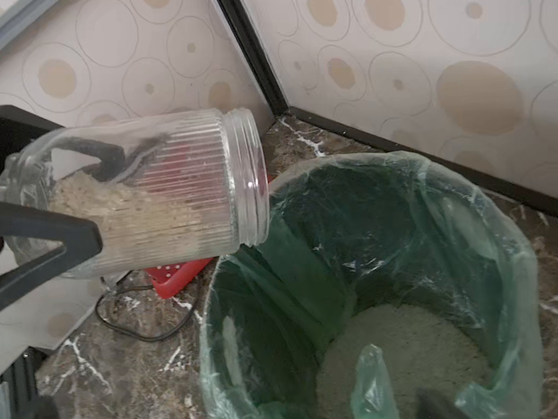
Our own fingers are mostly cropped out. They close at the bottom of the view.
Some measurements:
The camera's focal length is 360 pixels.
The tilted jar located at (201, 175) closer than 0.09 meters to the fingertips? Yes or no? no
